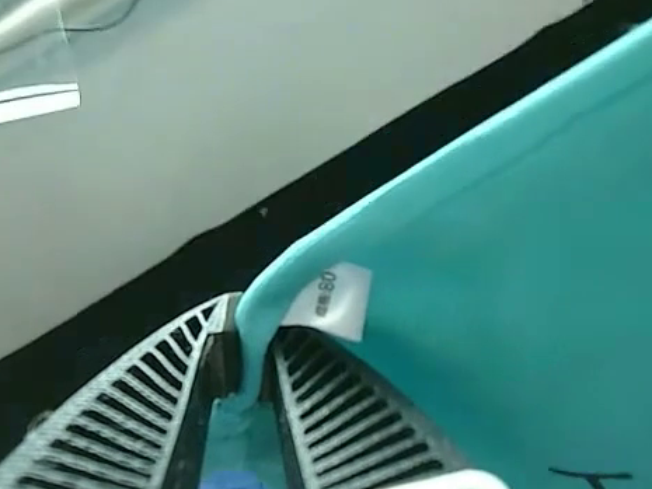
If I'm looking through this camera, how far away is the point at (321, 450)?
Close to 9.0 cm.
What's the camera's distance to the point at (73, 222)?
The camera is 56.0 cm from the point at (73, 222).
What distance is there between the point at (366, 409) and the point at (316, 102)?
Estimated: 49.5 cm.
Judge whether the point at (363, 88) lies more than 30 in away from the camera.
No.
